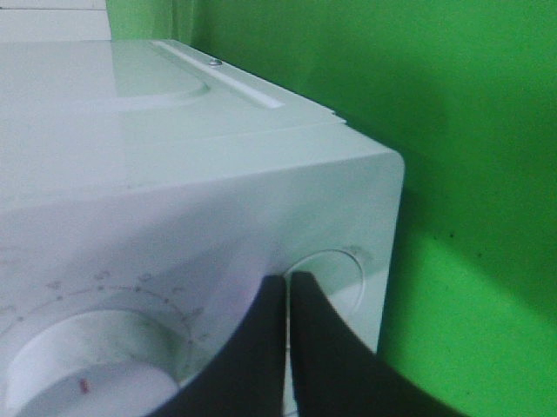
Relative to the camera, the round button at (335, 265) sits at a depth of 0.125 m.
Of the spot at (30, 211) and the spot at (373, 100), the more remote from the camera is the spot at (373, 100).
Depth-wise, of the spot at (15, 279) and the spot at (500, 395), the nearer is the spot at (15, 279).
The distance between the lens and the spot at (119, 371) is 0.090 m.
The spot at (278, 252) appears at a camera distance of 0.115 m.
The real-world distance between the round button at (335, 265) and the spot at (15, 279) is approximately 0.079 m.
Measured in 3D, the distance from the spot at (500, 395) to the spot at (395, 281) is 0.046 m.
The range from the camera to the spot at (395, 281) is 0.157 m.
